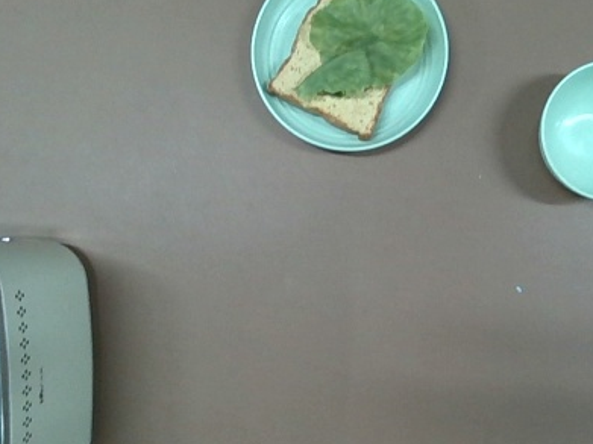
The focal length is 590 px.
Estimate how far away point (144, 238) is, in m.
0.622
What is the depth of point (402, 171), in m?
0.617
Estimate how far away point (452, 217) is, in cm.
61.8
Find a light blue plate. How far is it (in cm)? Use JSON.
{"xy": [411, 99], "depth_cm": 60.3}
